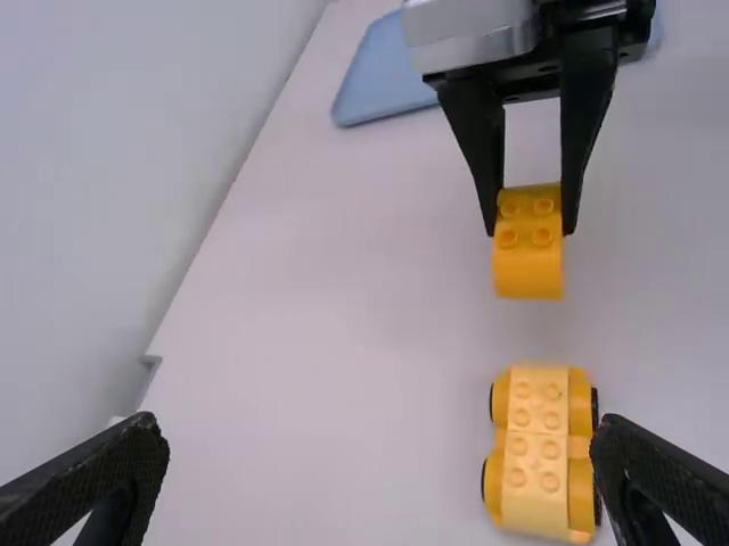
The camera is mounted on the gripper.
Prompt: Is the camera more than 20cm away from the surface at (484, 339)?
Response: Yes

